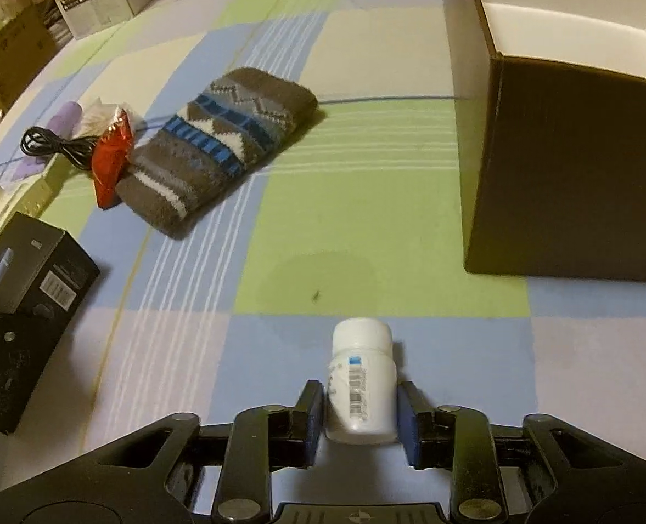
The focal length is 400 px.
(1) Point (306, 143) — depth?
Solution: 0.260 m
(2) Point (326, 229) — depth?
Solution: 0.218 m
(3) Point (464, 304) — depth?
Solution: 0.180 m
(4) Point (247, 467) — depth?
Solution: 0.068 m
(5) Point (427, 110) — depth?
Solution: 0.259 m
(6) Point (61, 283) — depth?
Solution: 0.208 m
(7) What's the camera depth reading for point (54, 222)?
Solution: 0.279 m
